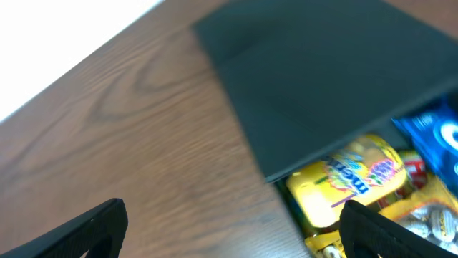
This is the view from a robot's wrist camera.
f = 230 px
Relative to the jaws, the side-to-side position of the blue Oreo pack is 184 millimetres right.
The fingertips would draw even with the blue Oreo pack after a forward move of 121 millimetres.
